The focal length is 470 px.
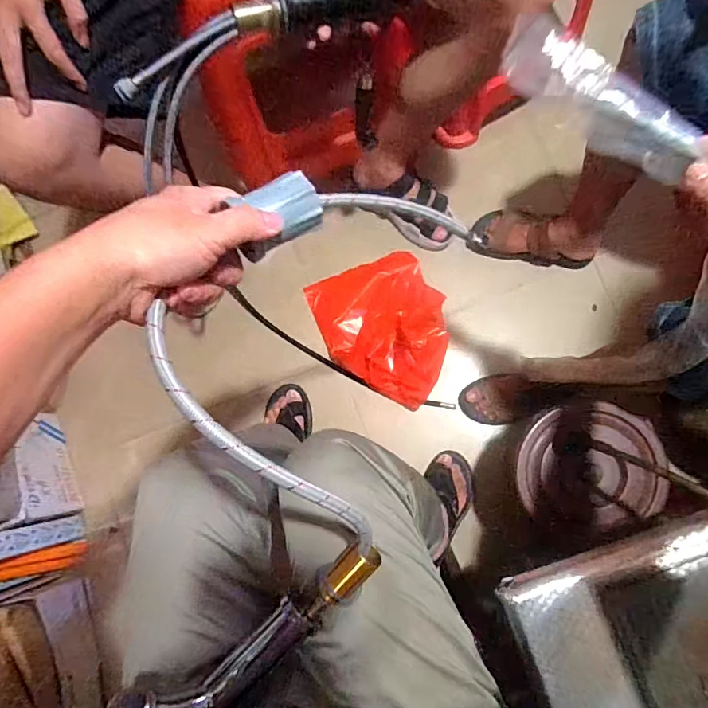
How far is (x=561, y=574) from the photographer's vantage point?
0.513m

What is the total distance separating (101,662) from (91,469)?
427 millimetres

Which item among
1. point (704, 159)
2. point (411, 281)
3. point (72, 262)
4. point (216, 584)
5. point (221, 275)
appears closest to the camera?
point (72, 262)

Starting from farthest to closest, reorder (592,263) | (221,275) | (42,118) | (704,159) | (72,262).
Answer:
(592,263)
(42,118)
(704,159)
(221,275)
(72,262)

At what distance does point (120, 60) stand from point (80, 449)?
82.8 cm

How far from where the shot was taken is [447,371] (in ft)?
3.706

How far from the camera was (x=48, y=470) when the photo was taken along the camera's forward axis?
3.311 ft

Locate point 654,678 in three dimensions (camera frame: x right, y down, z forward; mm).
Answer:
(323, 349, 444)

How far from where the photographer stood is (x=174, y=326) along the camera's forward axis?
1126 mm

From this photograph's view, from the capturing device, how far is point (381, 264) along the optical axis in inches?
43.10

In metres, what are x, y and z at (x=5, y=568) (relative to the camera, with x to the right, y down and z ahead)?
(-0.666, 0.419, 0.878)

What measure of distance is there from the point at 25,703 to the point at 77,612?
0.653 ft

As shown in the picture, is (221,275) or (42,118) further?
(42,118)

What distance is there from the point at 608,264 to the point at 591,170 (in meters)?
0.227

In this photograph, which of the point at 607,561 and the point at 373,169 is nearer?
the point at 607,561

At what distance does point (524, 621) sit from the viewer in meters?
0.501

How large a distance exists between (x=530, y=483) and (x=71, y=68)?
0.815 meters

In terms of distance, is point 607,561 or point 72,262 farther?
point 607,561

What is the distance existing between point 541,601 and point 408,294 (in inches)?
23.53

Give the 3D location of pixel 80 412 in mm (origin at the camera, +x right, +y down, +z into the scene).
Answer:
(-640, 150, 1113)

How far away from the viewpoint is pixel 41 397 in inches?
10.73

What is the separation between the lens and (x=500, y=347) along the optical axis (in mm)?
1062

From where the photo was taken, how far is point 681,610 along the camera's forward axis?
44.2 cm
